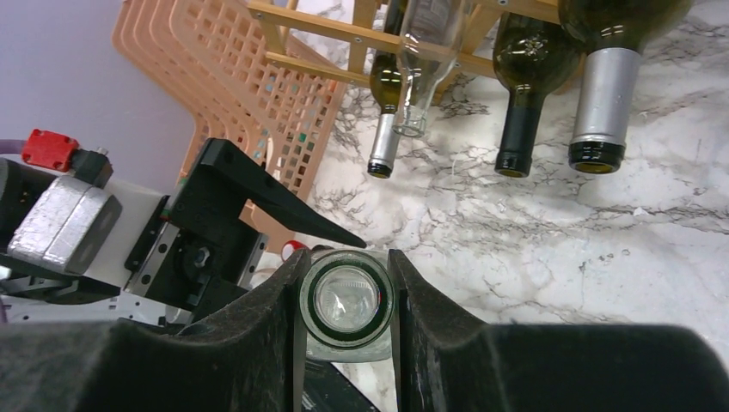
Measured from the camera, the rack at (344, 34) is 37.4 centimetres away.
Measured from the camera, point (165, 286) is 22.6 centimetres away.
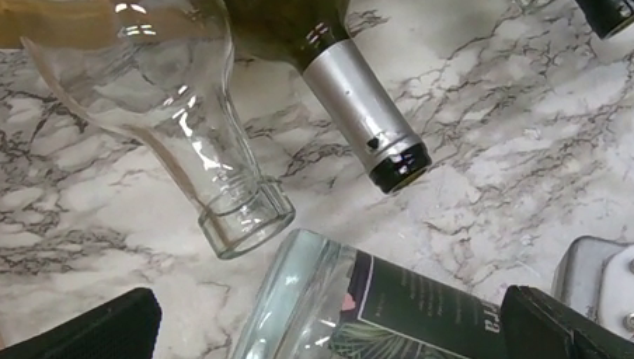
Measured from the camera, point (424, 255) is 34.7 centimetres away.
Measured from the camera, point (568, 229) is 35.9 centimetres away.
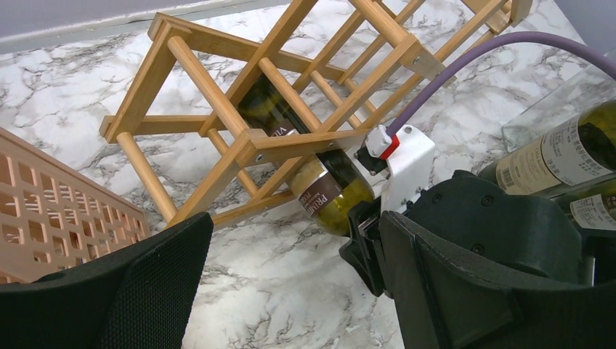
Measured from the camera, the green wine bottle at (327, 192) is 29.7 centimetres away.
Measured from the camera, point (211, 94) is 20.6 centimetres away.
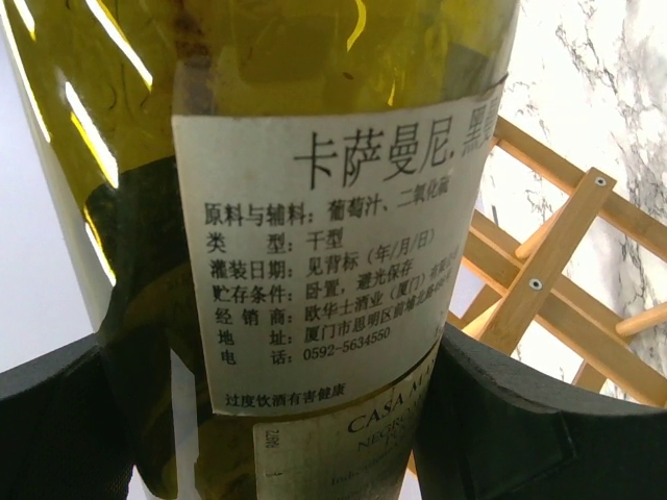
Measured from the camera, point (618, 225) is 33.0 centimetres away.
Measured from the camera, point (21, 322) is 53.4 centimetres away.
